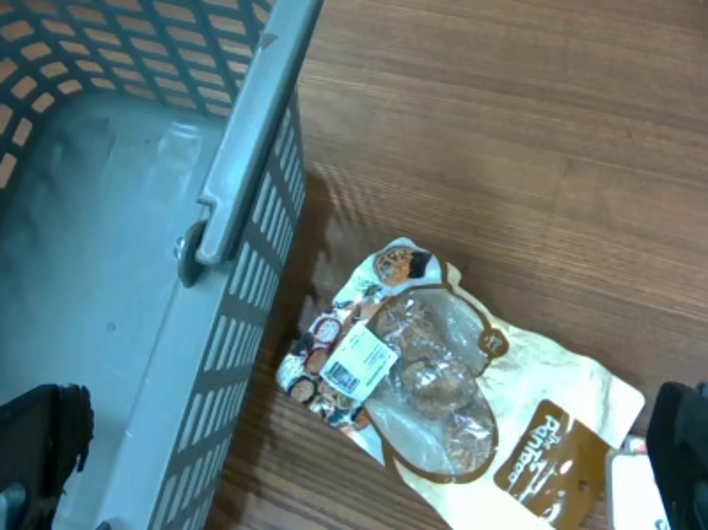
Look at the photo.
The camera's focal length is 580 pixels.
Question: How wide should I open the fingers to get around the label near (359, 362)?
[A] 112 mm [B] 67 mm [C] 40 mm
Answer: C

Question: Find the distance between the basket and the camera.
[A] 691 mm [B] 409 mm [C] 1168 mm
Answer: B

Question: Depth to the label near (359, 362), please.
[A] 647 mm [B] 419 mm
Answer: B

